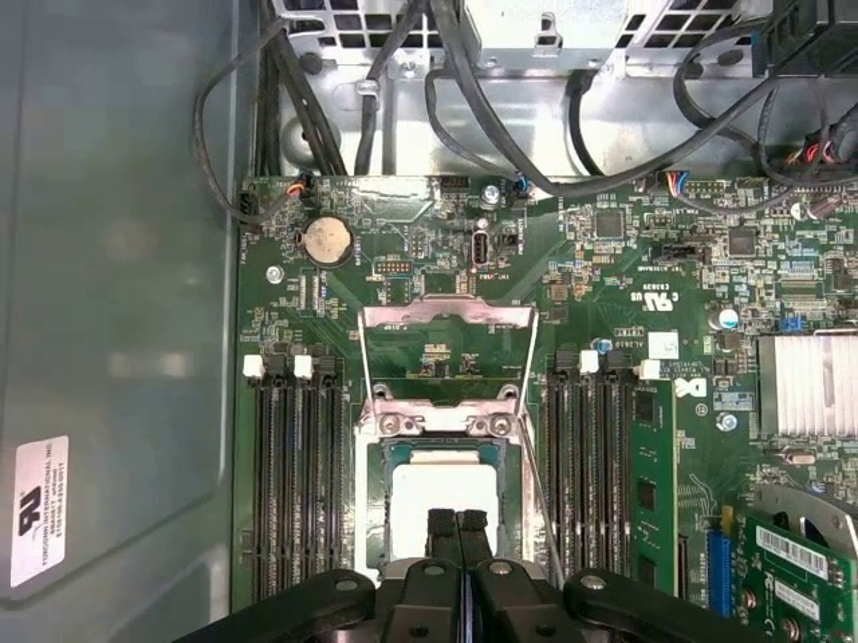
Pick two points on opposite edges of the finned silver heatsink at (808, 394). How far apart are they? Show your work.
Physical size ≈ 4.1 cm
Edge pixels: (808, 336), (808, 436)
Size in the image = 436 - 336 = 100 px
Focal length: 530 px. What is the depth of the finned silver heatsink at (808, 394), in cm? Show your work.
Depth = focal length · physical size / size in the image = 530 · 4.1 / 100 = 21.7 cm
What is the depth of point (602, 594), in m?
0.104
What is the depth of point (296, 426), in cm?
22.6
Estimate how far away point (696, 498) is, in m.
0.224
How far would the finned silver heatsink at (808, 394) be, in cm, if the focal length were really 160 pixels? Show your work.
Depth = focal length · physical size / size in the image = 160 · 4.1 / 100 = 6.6 cm
